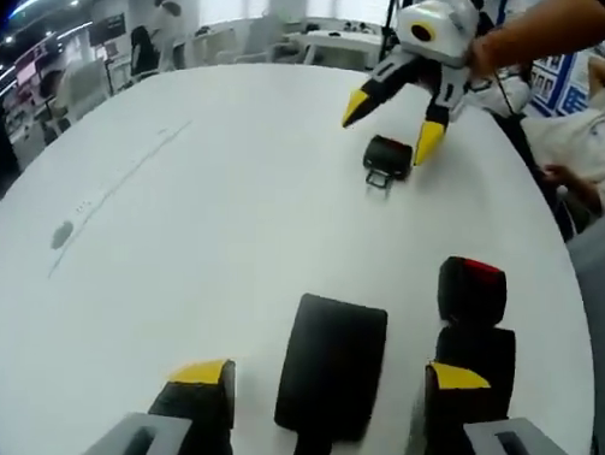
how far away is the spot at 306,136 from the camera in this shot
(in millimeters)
320 millimeters

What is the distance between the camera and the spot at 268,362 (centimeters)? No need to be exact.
14 centimeters

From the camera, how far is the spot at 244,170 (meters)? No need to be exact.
0.27 meters

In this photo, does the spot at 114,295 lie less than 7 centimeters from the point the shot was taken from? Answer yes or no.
no

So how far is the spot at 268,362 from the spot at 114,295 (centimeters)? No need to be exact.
14 centimeters

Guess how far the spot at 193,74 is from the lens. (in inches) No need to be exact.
25 inches

